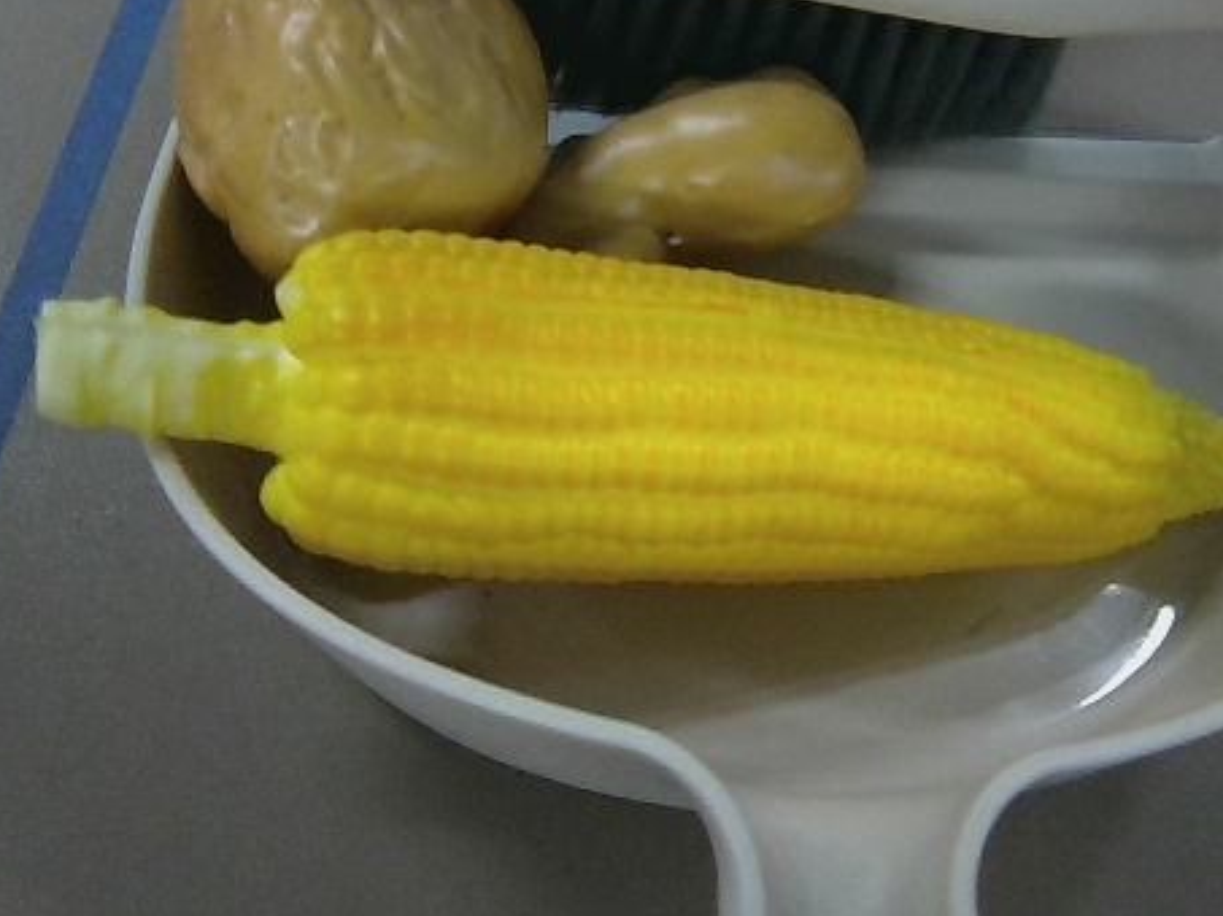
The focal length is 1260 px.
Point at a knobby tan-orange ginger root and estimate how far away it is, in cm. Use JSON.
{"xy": [700, 166], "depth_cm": 22.1}
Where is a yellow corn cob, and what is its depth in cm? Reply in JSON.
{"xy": [700, 414], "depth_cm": 18.9}
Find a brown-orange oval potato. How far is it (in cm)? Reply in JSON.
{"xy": [349, 66], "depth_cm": 18.5}
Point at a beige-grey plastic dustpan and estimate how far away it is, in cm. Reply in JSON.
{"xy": [1186, 522], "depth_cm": 24.9}
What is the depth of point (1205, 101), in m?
0.321
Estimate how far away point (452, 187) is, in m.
0.192
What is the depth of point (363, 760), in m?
0.221
